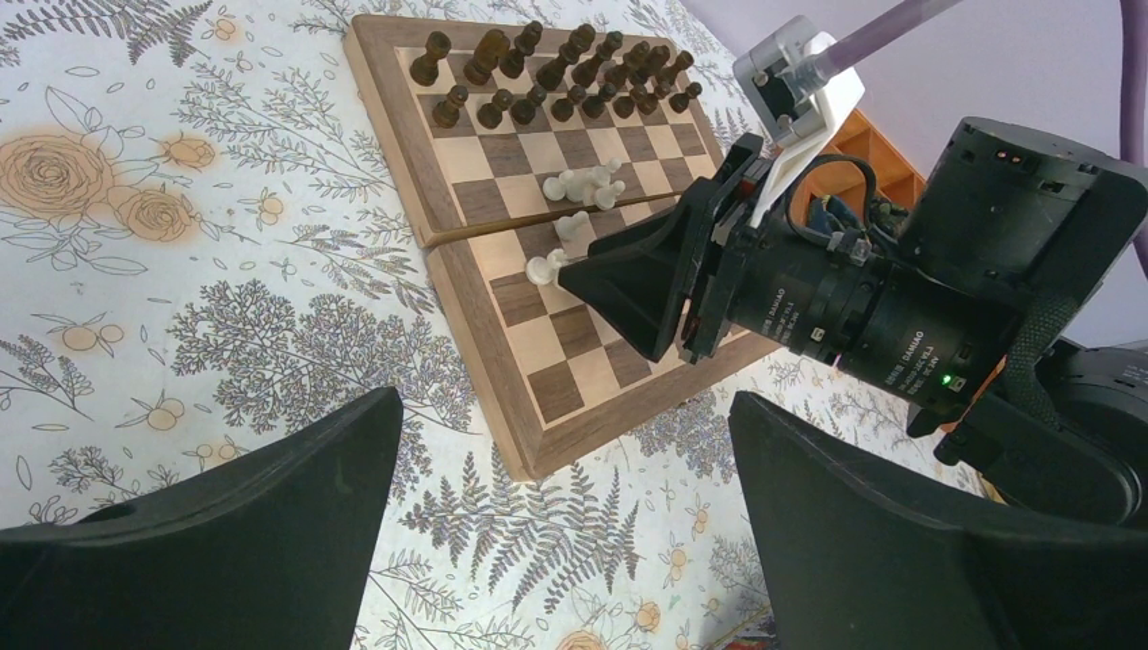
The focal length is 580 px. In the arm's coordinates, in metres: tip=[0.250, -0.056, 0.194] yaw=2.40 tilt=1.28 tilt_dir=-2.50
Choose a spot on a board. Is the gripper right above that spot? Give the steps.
Board: pixel (471, 169)
Going straight down, the gripper lands at: (377, 476)
Offset right in the picture ≈ 0.028 m
Offset up in the picture ≈ 0.183 m
Picture right, in the arm's axes = (cos(yaw), sin(yaw)) = (cos(2.40), sin(2.40)) = (-0.737, 0.675)
Picture up, in the arm's axes = (-sin(yaw), cos(yaw)) = (-0.675, -0.737)
Move = offset right × picture right + offset up × picture up = 0.028 × (-0.737, 0.675) + 0.183 × (-0.675, -0.737) = (-0.144, -0.116) m
New position = tip + move = (0.250, -0.056) + (-0.144, -0.116) = (0.106, -0.172) m
Distance to move = √((-0.144)² + (-0.116)²) = 0.185 m
Lined up (within 0.02 m)? 0.185 ≥ 0.02, so no
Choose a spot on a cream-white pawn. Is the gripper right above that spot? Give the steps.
Cream-white pawn: pixel (567, 224)
Going straight down, the gripper lands at: (377, 476)
Offset right in the picture ≈ 0.093 m
Offset up in the picture ≈ 0.163 m
Picture right, in the arm's axes = (cos(yaw), sin(yaw)) = (cos(2.40), sin(2.40)) = (-0.737, 0.675)
Picture up, in the arm's axes = (-sin(yaw), cos(yaw)) = (-0.675, -0.737)
Move = offset right × picture right + offset up × picture up = 0.093 × (-0.737, 0.675) + 0.163 × (-0.675, -0.737) = (-0.179, -0.057) m
New position = tip + move = (0.250, -0.056) + (-0.179, -0.057) = (0.071, -0.113) m
Distance to move = √((-0.179)² + (-0.057)²) = 0.188 m
Lined up (within 0.02 m)? 0.188 ≥ 0.02, so no
